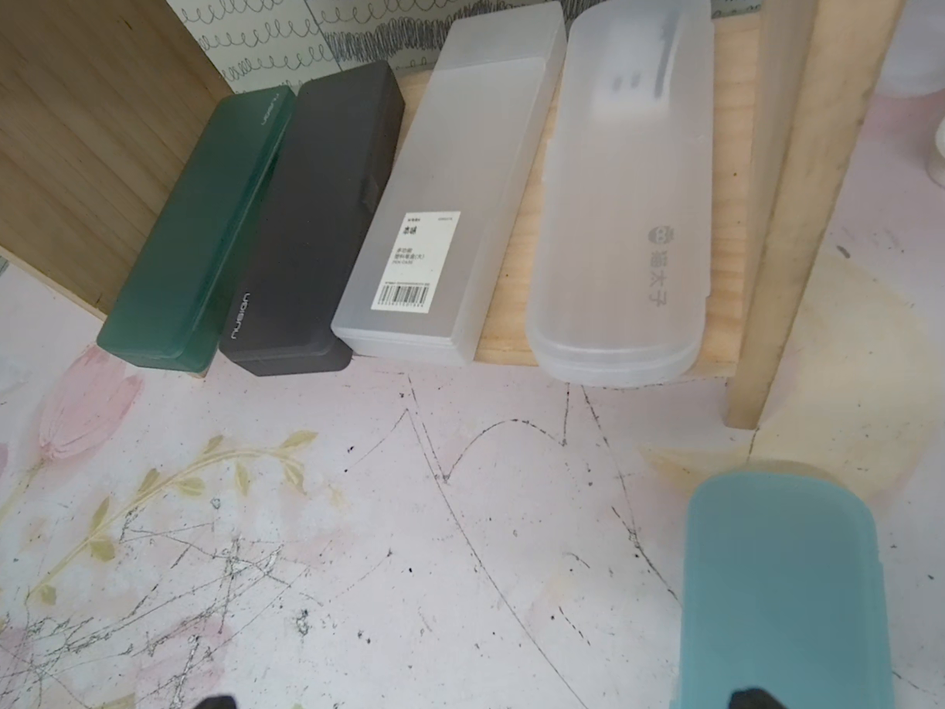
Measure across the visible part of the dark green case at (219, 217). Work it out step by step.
Physical size ~ 19.8 cm
Opposite edges: (145, 367), (285, 86)
Apparent size = sqrt((285 - 145)**2 + (367 - 86)**2) = 314 px
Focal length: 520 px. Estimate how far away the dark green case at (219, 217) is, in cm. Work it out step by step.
Depth = focal length * physical size / apparent size = 520 * 19.8 / 314 = 32.8 cm
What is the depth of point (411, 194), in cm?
27.3
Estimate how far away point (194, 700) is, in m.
0.304
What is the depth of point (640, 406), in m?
0.288
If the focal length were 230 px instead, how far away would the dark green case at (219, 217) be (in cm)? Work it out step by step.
Depth = focal length * physical size / apparent size = 230 * 19.8 / 314 = 14.5 cm
